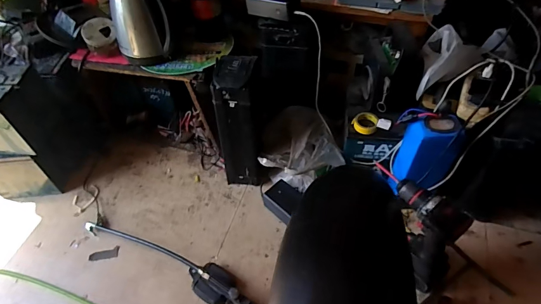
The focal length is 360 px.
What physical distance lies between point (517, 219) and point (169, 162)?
93.3 centimetres

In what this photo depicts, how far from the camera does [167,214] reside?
3.156 feet

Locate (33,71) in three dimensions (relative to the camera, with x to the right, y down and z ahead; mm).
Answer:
(-597, -203, 875)

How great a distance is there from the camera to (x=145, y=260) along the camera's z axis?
0.87 metres

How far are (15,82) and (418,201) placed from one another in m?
0.94

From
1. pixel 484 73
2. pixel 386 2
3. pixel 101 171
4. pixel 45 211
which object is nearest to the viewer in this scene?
pixel 484 73

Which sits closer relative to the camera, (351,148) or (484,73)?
(484,73)

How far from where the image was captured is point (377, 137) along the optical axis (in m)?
0.87

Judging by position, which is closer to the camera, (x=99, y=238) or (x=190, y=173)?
(x=99, y=238)

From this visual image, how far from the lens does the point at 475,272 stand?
833 millimetres

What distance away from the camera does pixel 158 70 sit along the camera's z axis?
0.91 metres

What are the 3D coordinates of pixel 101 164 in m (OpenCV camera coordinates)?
(-0.511, 0.039, 1.066)

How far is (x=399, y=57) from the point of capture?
0.78m

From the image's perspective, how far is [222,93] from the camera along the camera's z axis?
761mm

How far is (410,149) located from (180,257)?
587 mm

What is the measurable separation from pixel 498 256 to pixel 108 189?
1.01 metres

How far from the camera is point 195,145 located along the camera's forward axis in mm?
1096

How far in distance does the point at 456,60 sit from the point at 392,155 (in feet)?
0.82

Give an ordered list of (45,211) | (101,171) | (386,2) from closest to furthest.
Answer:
(386,2)
(45,211)
(101,171)

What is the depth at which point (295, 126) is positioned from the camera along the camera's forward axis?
93.4cm

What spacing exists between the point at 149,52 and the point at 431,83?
0.69m

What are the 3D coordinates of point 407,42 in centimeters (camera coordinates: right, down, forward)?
(28.9, -23.3, 76.6)

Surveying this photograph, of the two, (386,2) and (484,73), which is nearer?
(484,73)
